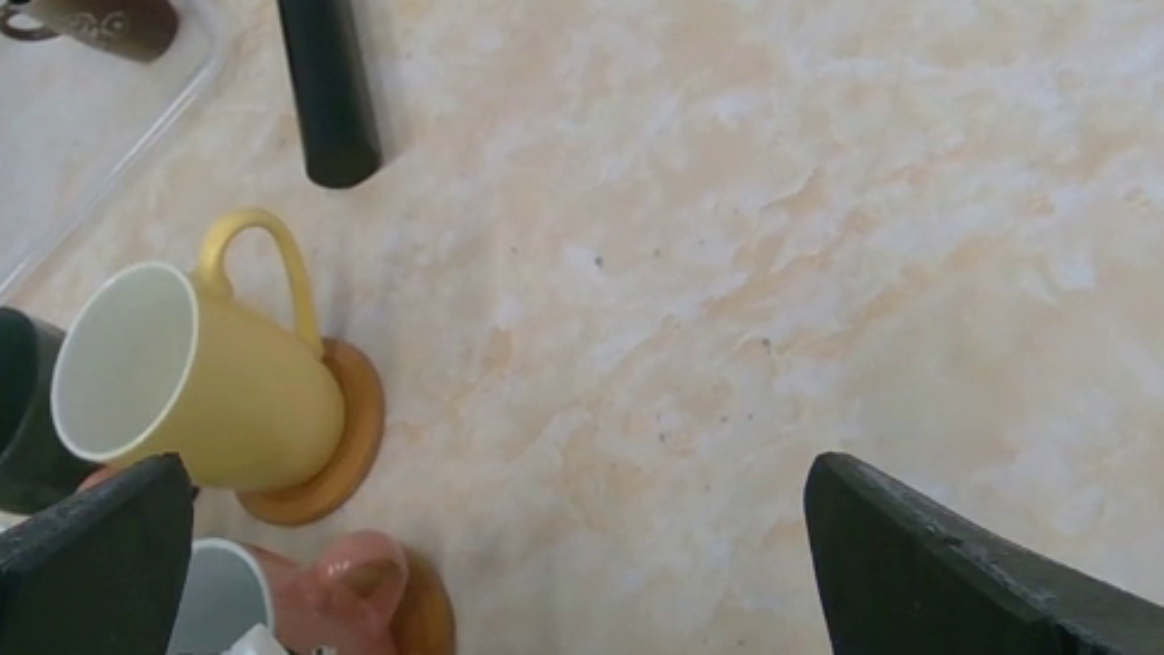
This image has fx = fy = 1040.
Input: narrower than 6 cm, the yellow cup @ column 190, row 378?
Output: no
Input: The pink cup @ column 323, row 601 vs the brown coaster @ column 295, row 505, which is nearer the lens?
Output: pink cup
